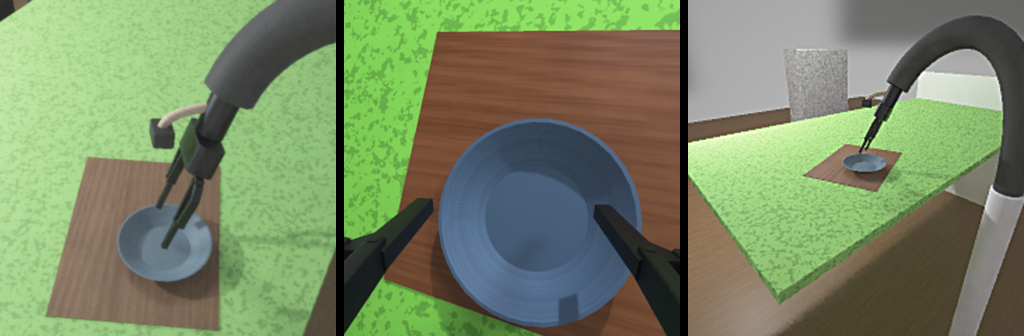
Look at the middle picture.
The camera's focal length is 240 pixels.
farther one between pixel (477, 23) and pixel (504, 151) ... pixel (477, 23)
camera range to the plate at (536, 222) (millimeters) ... 198
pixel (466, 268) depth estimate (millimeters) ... 193
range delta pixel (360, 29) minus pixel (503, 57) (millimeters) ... 65
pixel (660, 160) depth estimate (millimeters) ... 183
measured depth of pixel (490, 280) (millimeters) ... 190
